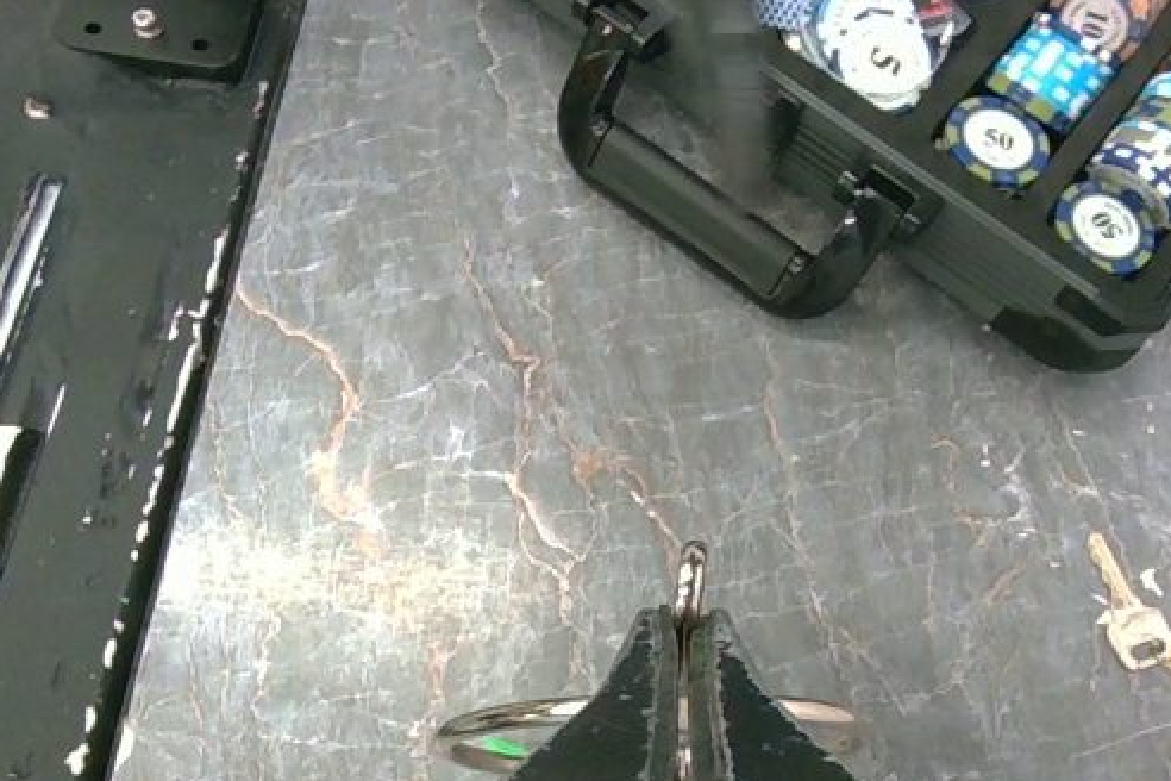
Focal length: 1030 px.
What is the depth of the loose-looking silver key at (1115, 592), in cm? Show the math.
Real size: about 5.0 cm
Endpoints: (1088, 544), (1158, 666)
Size in the image = sqrt((1158 - 1088)^2 + (666 - 544)^2) = 141 px
Distance from the camera = focal length * real size / size in the image = 1030 * 5.0 / 141 = 36.5 cm
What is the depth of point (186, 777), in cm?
31.3
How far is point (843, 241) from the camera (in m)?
0.376
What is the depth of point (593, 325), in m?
0.390
